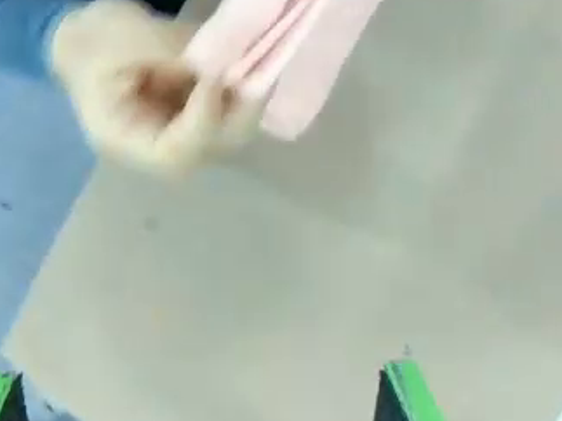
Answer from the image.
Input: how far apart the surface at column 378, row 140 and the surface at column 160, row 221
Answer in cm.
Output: The distance is about 25.7 cm.
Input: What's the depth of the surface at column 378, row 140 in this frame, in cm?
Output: That's 65.7 cm.
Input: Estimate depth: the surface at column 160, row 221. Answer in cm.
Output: Somewhere near 70.3 cm.
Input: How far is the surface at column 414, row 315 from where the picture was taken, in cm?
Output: That's 64.0 cm.
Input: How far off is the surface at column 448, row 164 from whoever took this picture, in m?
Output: The camera is 0.640 m from the surface at column 448, row 164.
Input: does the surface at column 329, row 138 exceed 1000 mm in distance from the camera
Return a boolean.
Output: false
